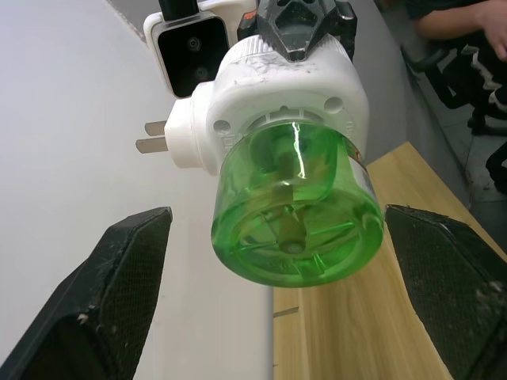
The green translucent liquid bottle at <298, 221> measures 45 millimetres across.
